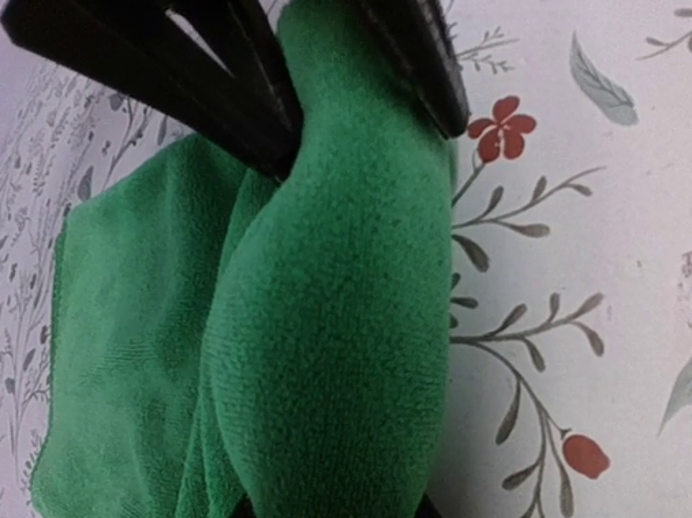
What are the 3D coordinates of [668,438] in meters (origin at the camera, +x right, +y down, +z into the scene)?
(0.062, 0.034, 0.070)

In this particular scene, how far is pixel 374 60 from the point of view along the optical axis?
0.083m

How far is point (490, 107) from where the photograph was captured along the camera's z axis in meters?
0.113

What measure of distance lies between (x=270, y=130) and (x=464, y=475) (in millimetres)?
84

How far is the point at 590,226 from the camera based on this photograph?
9.1 centimetres

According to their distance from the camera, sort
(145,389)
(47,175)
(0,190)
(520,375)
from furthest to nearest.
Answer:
(0,190)
(47,175)
(145,389)
(520,375)

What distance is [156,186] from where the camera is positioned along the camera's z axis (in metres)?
0.159

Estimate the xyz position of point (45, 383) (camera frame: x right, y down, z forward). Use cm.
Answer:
(-16.5, 6.8, 21.2)

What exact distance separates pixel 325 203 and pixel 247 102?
0.033 metres

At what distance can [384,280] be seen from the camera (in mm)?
75

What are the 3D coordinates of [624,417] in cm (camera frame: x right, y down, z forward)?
(5.5, 3.1, 7.6)

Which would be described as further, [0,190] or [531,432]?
[0,190]

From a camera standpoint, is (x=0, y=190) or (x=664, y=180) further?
(x=0, y=190)

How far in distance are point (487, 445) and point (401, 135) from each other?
0.065m

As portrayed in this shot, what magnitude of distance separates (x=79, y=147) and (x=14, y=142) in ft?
0.855

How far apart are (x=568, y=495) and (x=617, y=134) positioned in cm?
7.9

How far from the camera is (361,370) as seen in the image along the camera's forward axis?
2.78 inches

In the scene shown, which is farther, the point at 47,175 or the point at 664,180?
the point at 47,175

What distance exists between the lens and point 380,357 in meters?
0.072

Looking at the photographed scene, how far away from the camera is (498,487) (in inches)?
3.38

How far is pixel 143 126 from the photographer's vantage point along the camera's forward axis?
0.220 meters

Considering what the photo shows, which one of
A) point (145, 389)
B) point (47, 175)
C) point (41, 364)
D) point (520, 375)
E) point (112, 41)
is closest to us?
point (112, 41)

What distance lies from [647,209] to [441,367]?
0.056 metres
